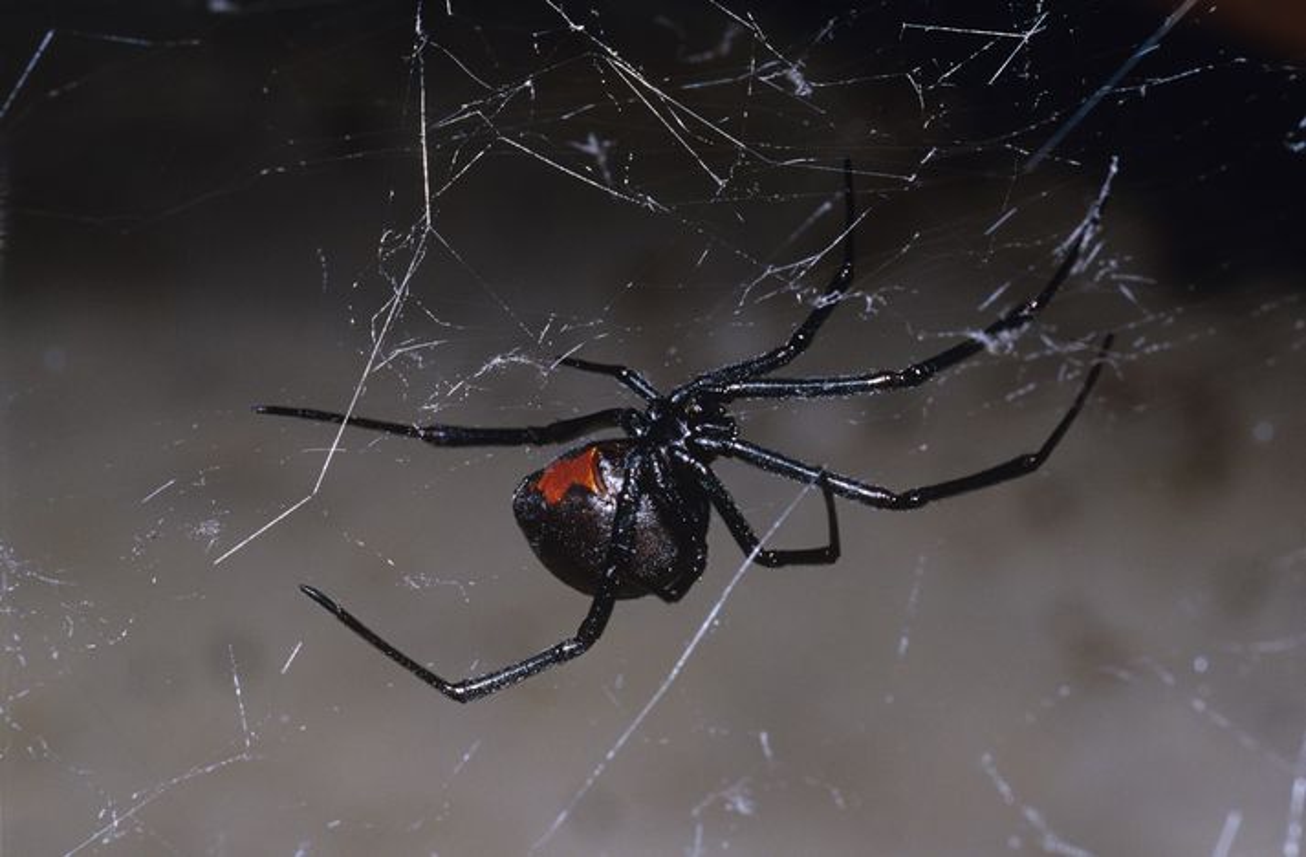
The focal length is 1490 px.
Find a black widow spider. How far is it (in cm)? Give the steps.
Location: (673, 477)
Opposite edges: (328, 608), (1105, 337)
Size in pixels = √((1105 − 328)² + (608 − 337)²) = 823 px
True size ≈ 3.5 cm
Distance = focal length × true size / size in pixels = 1490 × 3.5 / 823 = 6.3 cm
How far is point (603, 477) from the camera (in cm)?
6.2
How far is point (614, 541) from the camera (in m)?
0.06
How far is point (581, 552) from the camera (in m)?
0.06
